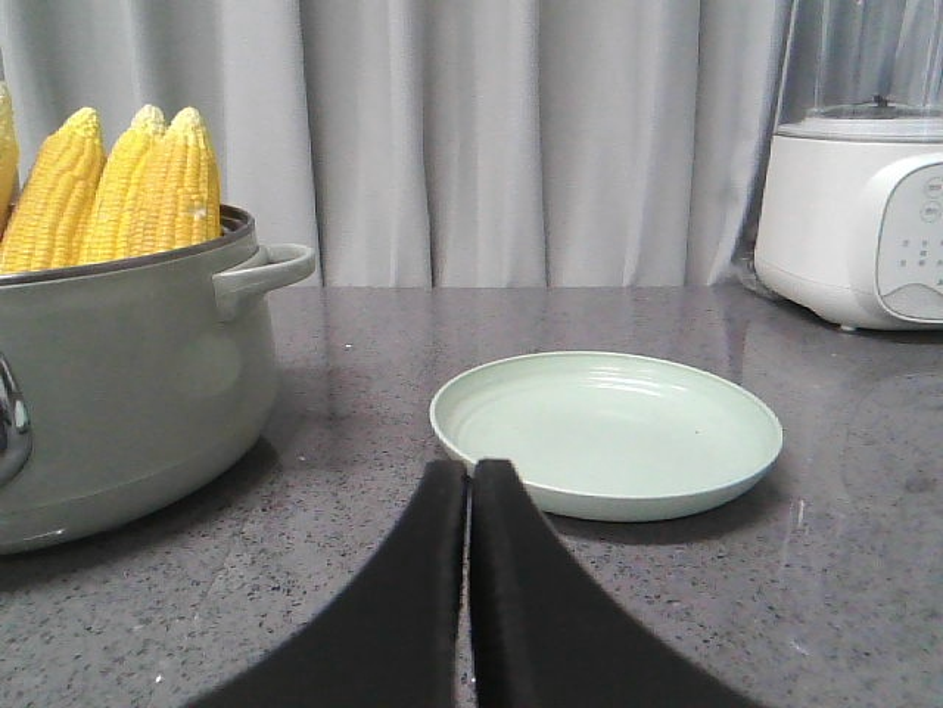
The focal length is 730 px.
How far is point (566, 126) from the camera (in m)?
0.776
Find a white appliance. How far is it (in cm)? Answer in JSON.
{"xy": [849, 236], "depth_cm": 61.5}
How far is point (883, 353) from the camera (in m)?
0.606
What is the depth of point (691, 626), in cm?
29.8
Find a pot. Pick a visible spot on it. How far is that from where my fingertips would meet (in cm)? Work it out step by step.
Where the fingertips would meet: pixel (472, 516), depth ~ 12.0 cm
Pot: pixel (139, 360), depth ~ 32.4 cm
Forward = object depth - fingertip depth = 32.4 - 12.0 = 20.4 cm
Right of the fingertips ~ -14.7 cm
Down from the fingertips ~ -1.8 cm
Distance = sqrt(forward**2 + right**2 + down**2) = sqrt(20.4**2 + (-14.7)**2 + (-1.8)**2) = 25.2 cm
